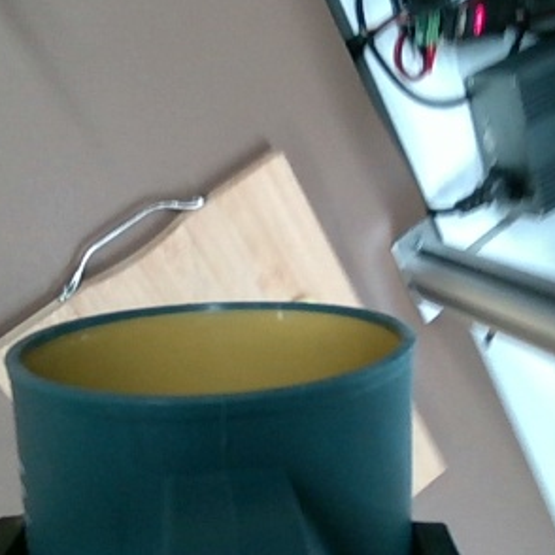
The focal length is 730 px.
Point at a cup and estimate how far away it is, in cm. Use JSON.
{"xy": [206, 476], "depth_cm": 10.3}
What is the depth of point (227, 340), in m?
0.170
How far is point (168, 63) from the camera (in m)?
0.466
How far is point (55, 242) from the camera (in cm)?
46.5
